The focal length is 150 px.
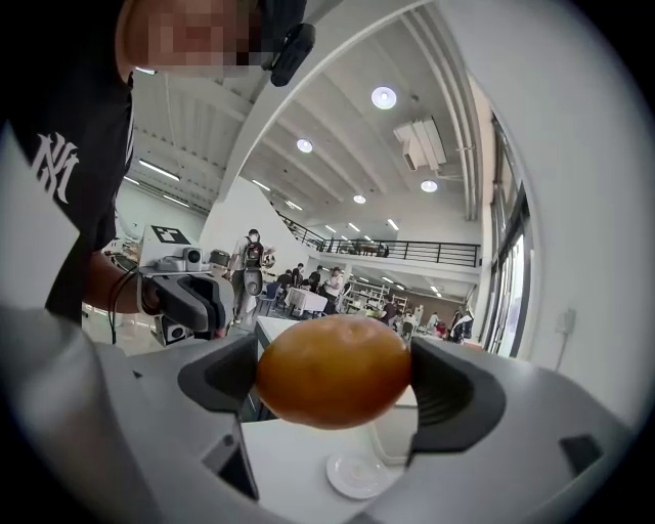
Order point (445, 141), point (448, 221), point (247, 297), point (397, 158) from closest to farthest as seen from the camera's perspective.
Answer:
point (247, 297)
point (445, 141)
point (397, 158)
point (448, 221)

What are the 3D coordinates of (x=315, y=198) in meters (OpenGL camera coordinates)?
(-0.753, 3.046, -7.211)

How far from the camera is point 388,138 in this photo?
3.610 m

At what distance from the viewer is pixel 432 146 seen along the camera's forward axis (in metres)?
3.129

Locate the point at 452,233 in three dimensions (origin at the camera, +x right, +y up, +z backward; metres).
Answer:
(4.358, 0.944, -4.642)

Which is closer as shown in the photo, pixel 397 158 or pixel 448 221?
pixel 397 158

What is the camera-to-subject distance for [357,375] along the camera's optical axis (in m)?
0.082

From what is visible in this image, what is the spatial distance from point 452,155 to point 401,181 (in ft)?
6.808

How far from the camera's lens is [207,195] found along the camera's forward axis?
12.354 feet

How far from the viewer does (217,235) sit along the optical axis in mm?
3575

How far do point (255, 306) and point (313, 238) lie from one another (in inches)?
218.66

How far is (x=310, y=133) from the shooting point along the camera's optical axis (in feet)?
13.234

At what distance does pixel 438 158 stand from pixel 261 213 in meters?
5.684

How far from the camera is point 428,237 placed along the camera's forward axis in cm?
514.7

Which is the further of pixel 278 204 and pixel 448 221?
pixel 278 204

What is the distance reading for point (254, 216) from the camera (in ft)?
14.780

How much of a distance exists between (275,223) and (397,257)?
15.600 ft
